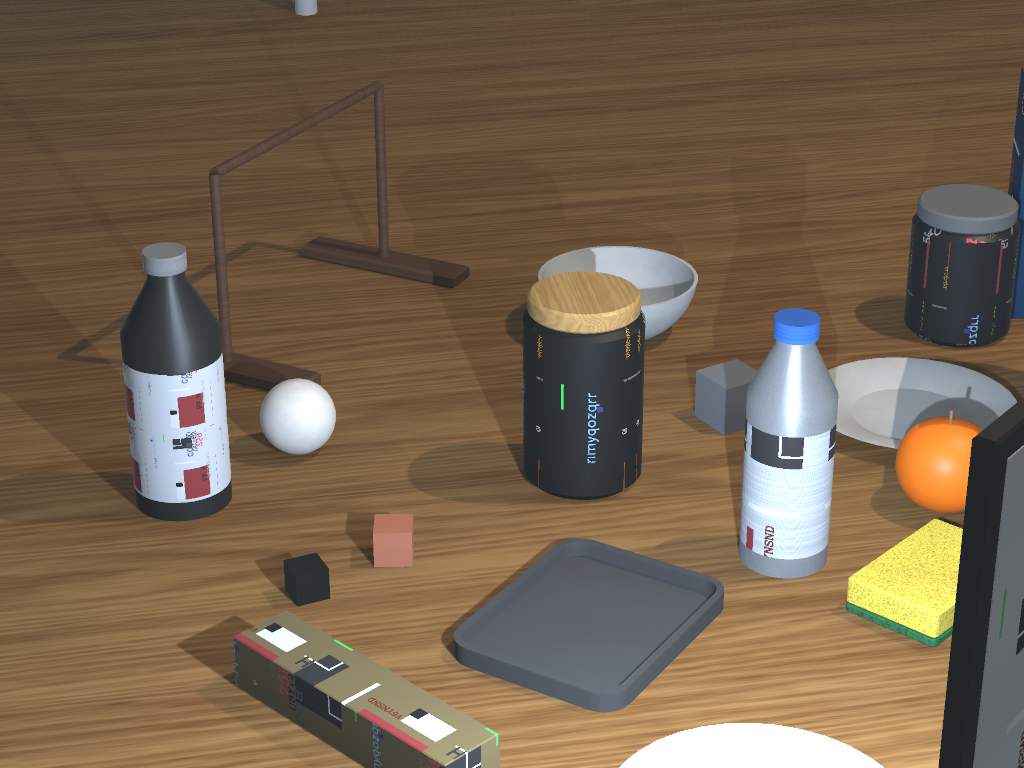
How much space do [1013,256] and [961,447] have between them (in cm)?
32.0

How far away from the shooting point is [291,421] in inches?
61.58

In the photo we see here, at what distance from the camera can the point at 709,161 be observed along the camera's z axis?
85.61 inches

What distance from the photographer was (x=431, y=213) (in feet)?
6.712

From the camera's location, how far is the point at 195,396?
147.0 cm

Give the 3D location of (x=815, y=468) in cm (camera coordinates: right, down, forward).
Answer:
(20.1, 5.6, 140.1)

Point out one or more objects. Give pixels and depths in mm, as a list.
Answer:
- bottle (789, 453): 1393 mm
- box (355, 700): 1241 mm

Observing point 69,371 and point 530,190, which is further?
point 530,190

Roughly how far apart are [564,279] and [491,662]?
323 mm

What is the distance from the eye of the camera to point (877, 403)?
1.663 metres

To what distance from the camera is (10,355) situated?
1.759 metres

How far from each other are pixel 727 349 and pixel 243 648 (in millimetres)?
609

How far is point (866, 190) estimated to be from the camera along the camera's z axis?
6.881 ft

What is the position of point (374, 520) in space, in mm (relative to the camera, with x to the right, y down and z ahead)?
(-94, 94, 1454)

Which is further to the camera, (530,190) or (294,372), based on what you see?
(530,190)

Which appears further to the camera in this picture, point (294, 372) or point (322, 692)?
point (294, 372)

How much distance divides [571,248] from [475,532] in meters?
0.532

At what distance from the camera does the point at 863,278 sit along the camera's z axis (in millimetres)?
1898
